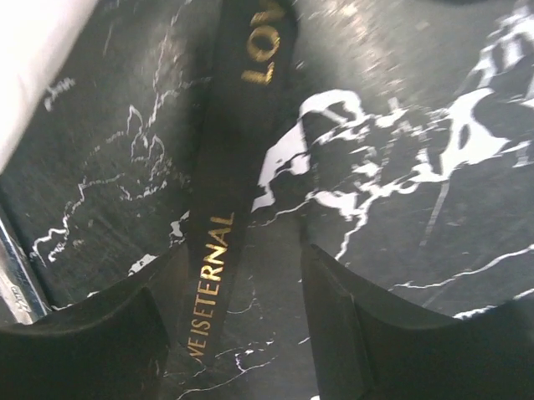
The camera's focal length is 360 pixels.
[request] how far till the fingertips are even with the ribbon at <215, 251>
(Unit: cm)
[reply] Approximately 0.7 cm.
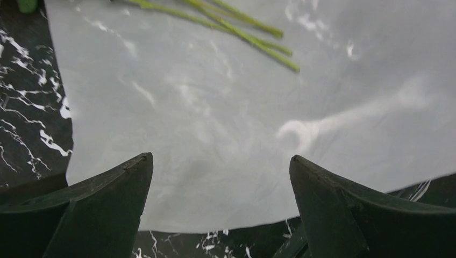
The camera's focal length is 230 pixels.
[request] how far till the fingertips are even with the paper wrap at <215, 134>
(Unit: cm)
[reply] Approximately 12.4 cm.
